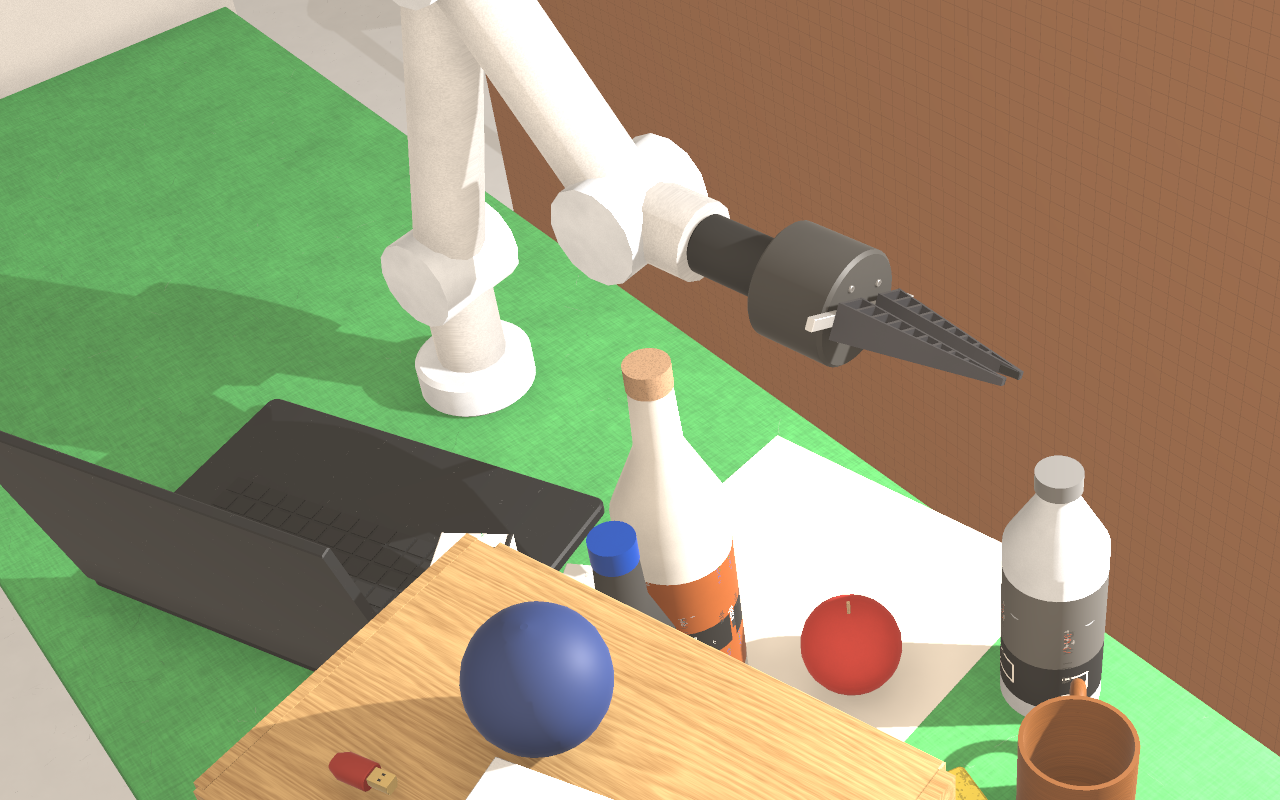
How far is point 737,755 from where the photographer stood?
0.793m

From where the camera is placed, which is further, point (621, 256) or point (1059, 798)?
point (621, 256)

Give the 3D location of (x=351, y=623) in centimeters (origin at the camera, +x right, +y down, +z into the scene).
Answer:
(-19.1, 14.8, 112.0)

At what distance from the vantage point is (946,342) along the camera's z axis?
1.096m

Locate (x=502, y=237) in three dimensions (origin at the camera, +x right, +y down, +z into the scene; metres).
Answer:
(-0.114, -0.135, 1.408)

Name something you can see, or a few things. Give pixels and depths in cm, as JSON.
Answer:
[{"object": "ball", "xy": [536, 679], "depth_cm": 76.1}]

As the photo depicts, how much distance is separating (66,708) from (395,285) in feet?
3.322

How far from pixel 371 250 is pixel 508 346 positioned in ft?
0.909

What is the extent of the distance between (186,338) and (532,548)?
0.489 metres

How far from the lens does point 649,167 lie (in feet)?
3.946

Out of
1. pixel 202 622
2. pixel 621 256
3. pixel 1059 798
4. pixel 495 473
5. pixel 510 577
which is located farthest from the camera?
pixel 495 473

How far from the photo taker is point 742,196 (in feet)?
6.692

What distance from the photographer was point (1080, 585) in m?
1.059

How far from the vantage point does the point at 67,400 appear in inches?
61.47

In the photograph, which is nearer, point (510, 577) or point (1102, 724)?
point (510, 577)

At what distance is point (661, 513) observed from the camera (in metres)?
1.049

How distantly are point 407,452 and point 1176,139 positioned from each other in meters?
0.694

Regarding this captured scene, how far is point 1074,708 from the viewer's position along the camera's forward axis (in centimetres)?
105.5
